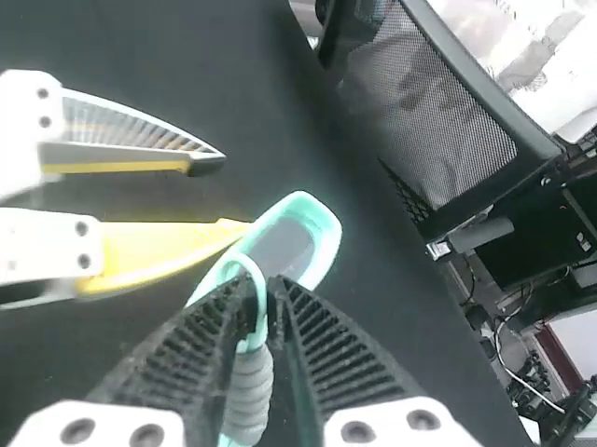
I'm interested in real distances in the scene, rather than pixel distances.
| measured distance point (435,102) to point (338,363) | 0.576 meters. |
| farther of point (34,150) and point (60,378) | Point (60,378). |
| estimated 3D distance, point (420,243) to point (34,150) | 0.486 meters. |
| true distance point (76,213) to point (60,378) | 0.133 meters. |
| point (157,426) depth | 0.073 meters. |
| point (76,213) depth from viewpoint | 0.361 meters. |
